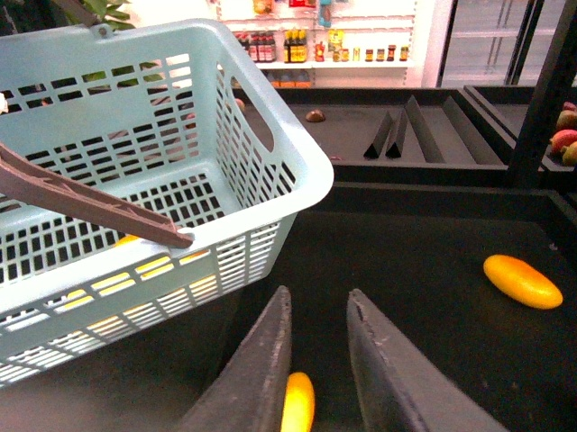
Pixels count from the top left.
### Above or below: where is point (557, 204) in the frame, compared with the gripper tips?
Point (557, 204) appears above the gripper tips in the frame.

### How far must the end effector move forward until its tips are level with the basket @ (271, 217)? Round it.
The basket @ (271, 217): 5 inches.

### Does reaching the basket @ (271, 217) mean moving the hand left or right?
Left.

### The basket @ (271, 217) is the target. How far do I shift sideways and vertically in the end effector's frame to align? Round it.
You'd move 1 inch left and 2 inches down.

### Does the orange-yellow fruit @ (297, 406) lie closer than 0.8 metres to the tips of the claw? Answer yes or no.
Yes

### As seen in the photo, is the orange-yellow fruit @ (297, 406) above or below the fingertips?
In the photo, the orange-yellow fruit @ (297, 406) is below the fingertips.

